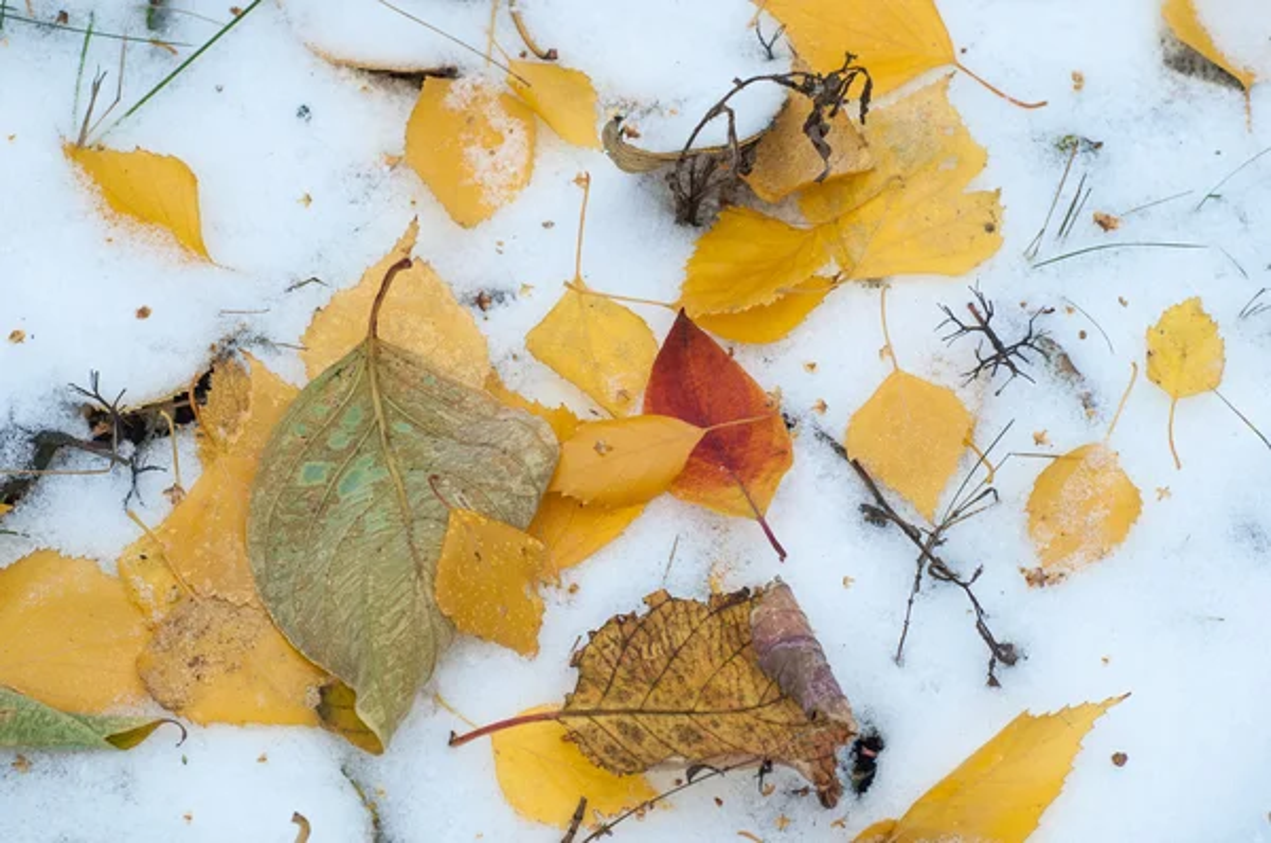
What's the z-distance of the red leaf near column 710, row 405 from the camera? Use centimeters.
45.0 cm from the camera.
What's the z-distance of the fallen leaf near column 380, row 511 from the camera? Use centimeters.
43.4 cm from the camera.
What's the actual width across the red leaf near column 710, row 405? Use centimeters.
Close to 2.9 cm.
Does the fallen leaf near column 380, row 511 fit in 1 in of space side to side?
No
